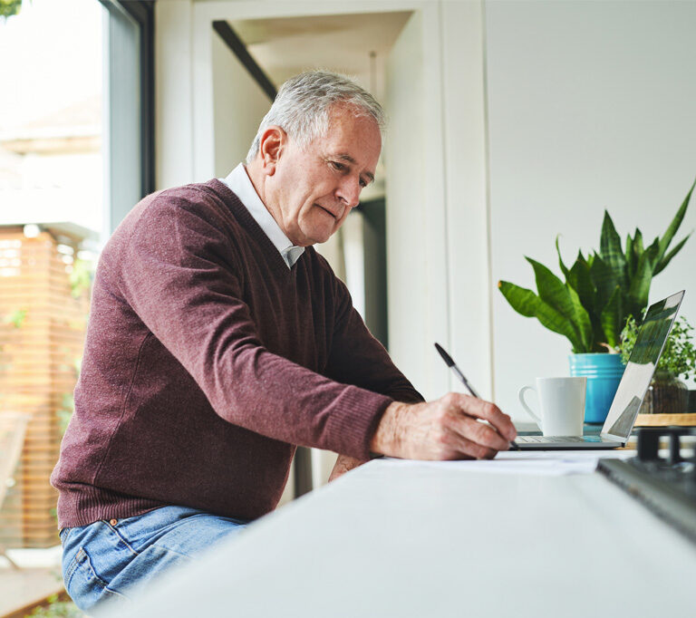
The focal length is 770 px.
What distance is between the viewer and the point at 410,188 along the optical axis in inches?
142

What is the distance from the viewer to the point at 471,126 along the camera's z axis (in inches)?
125

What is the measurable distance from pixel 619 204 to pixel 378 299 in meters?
3.20

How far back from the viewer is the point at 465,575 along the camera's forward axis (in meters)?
0.33

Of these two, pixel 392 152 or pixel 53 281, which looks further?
pixel 392 152

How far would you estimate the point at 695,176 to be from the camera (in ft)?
9.42

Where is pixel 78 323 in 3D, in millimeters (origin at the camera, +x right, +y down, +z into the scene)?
(-1008, 56, 2887)

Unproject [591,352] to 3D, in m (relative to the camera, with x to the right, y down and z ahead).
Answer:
(0.58, 0.10, 1.83)

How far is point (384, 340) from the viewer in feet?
19.1

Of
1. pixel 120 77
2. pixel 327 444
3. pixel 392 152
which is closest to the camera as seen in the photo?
pixel 327 444

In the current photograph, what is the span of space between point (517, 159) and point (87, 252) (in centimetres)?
171

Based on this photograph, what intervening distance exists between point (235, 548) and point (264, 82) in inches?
169

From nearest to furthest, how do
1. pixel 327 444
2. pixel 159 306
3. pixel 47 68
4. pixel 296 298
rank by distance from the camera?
pixel 327 444, pixel 159 306, pixel 296 298, pixel 47 68

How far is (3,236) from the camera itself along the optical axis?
2.42 m

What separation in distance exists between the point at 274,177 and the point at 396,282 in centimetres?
219

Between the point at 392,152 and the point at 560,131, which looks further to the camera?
the point at 392,152

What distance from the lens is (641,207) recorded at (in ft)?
9.56

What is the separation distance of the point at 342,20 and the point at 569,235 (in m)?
1.71

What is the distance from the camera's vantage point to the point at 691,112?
291 centimetres

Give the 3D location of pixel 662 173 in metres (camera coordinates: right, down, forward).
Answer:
(1.18, -0.51, 2.91)

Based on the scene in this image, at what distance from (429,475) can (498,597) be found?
0.45 m

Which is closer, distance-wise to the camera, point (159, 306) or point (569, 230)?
point (159, 306)

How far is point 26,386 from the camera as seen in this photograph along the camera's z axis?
252 cm
